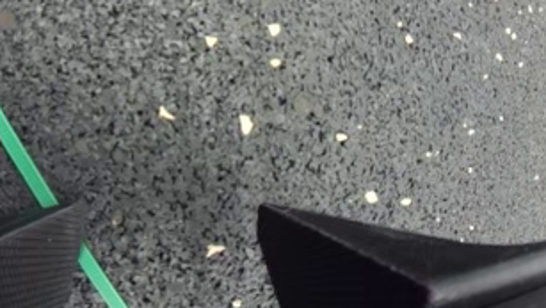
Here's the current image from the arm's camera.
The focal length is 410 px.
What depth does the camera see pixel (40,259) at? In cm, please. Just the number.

7.8

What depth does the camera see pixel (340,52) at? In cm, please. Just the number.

14.2

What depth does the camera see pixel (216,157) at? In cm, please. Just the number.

12.5

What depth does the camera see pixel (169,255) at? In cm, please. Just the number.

12.2

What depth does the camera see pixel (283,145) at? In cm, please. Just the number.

13.5

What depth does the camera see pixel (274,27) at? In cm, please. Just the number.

13.0

